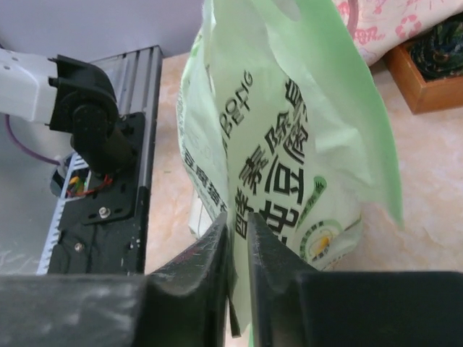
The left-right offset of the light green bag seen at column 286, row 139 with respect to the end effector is 0.023 m to the right.
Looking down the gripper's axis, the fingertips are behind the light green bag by 0.035 m.
